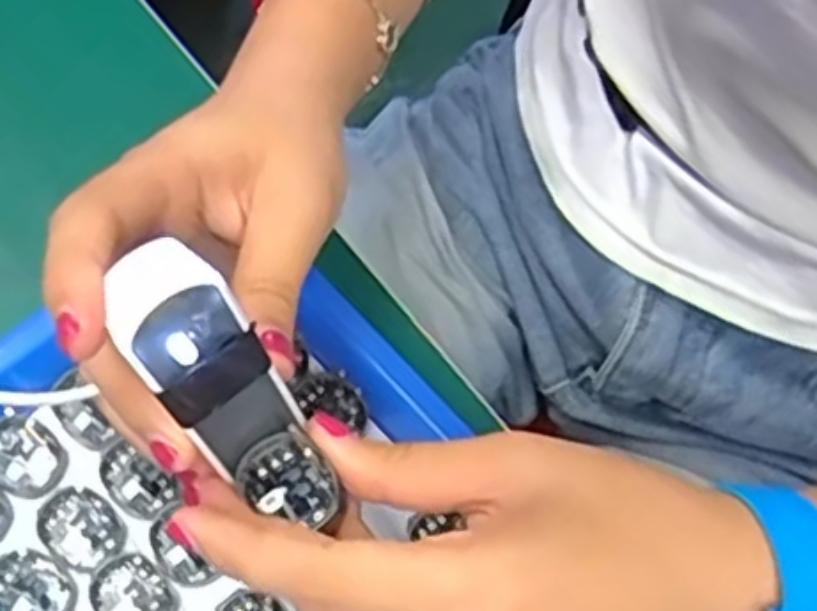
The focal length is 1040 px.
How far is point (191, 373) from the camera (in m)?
0.24
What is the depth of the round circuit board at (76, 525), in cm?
35.2
